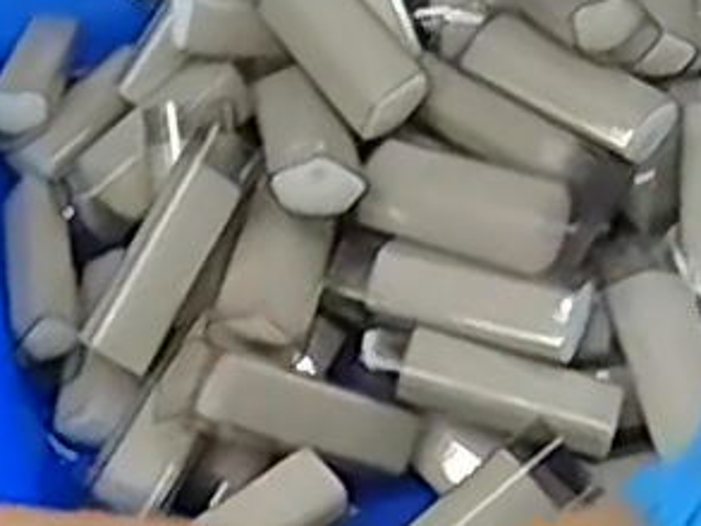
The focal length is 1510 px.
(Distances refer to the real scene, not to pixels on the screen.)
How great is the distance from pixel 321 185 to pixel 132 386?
0.212 feet

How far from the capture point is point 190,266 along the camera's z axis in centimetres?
35.2

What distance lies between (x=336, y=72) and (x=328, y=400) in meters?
0.084

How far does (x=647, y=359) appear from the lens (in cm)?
34.7

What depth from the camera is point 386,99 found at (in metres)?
0.366

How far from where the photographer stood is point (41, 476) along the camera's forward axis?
0.341 metres

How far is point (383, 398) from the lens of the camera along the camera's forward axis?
0.345 meters

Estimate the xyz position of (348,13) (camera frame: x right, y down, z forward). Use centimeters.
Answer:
(-0.1, -6.2, 37.4)

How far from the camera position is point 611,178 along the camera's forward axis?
1.143 feet

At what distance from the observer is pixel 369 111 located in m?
0.365

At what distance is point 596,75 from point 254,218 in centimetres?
8.7

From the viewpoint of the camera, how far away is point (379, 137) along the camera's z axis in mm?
369

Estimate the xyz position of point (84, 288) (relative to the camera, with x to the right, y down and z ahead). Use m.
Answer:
(-0.066, 0.006, 0.373)

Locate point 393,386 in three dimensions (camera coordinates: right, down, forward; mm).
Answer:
(10, 28, 344)

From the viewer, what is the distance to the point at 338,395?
13.41 inches

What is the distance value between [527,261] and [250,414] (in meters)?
0.072
